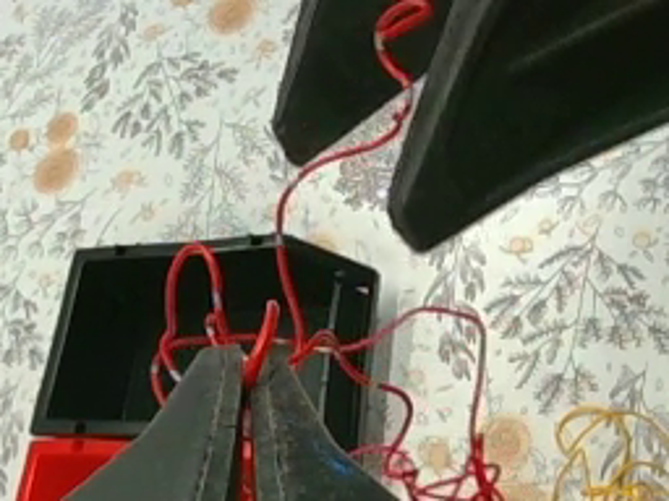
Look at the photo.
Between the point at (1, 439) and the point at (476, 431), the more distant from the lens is the point at (1, 439).
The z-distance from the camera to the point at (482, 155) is 7.6 inches.
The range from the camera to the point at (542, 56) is 7.4 inches.
